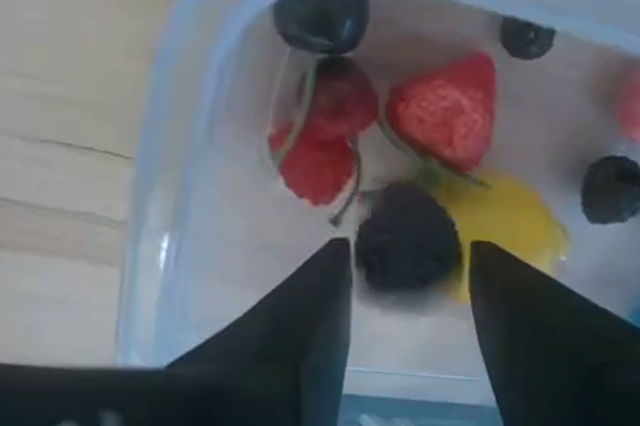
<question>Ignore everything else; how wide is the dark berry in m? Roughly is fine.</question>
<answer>Probably around 0.02 meters.</answer>
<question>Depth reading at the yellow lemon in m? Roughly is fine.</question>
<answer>It's roughly 0.16 meters from the lens.</answer>
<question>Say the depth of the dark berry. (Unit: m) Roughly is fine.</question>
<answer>Estimated at 0.10 meters.</answer>
